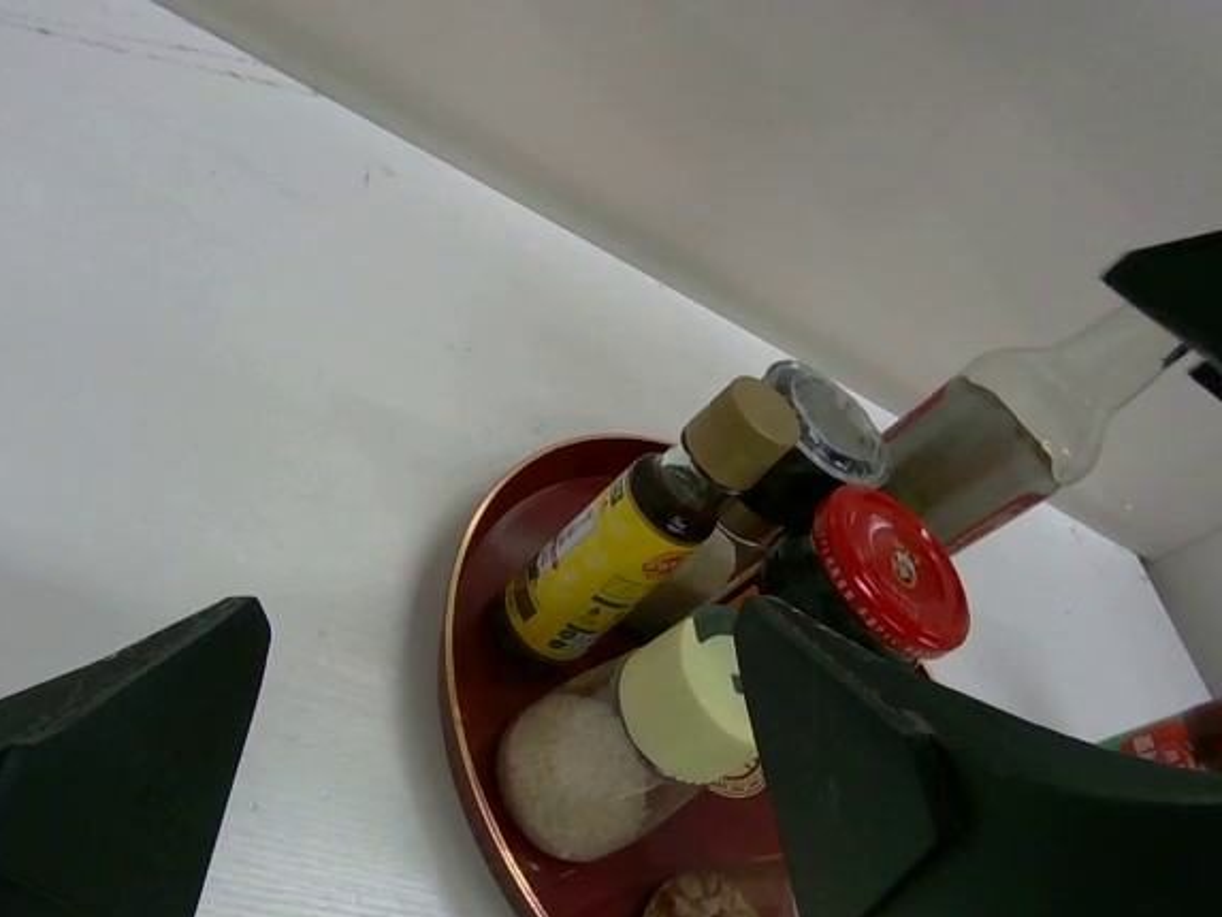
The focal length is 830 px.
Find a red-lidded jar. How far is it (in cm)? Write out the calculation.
Pixel: (869, 574)
Opposite edges: (776, 539), (965, 600)
Apparent size = √((965 - 776)² + (600 - 539)²) = 199 px
Actual size ≈ 6.8 cm
Distance = focal length × actual size / apparent size = 830 × 6.8 / 199 = 28.4 cm
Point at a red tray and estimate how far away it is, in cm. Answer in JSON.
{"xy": [579, 907], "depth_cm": 30.1}
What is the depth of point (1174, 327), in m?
0.28
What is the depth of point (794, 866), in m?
0.12
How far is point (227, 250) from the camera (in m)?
0.40
